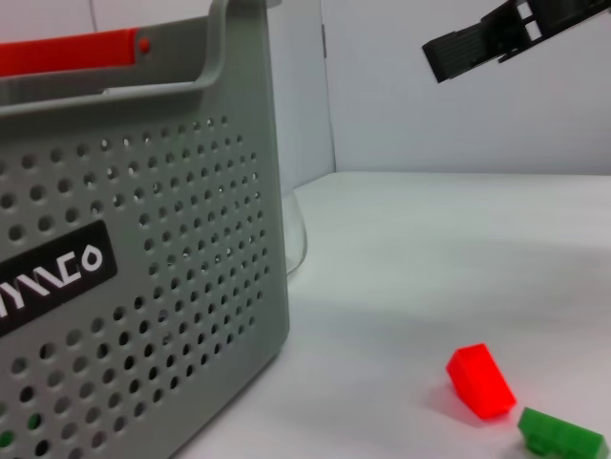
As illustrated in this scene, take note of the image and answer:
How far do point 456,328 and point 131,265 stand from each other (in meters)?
0.214

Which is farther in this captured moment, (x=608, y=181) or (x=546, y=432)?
(x=608, y=181)

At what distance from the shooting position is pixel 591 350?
0.317 m

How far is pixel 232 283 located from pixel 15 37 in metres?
0.301

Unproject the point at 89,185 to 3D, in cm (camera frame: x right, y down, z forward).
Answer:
(-7.4, -1.7, 20.5)

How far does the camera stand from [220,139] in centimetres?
26.6

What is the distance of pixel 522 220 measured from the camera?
1.803 feet

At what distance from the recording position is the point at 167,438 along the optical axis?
0.814ft

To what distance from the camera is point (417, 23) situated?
0.762 meters

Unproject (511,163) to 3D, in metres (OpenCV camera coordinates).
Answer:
(0.275, -0.092, 0.761)

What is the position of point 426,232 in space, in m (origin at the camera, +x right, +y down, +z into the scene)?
(0.118, -0.001, 0.544)

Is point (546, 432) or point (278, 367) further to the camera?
point (278, 367)

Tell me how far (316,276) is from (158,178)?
24.8 centimetres

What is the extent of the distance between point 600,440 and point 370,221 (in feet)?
1.279

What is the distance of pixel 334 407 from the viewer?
289 mm

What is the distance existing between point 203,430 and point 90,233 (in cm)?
12.3

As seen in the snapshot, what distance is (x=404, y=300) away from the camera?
0.402m

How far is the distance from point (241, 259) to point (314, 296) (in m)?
0.148

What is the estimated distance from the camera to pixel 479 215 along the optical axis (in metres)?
0.581

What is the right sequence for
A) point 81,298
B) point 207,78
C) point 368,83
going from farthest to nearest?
point 368,83 → point 207,78 → point 81,298

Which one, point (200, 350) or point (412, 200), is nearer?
point (200, 350)

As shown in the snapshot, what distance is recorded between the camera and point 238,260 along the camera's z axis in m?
0.285

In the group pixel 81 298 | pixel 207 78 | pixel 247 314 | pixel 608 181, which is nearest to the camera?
pixel 81 298
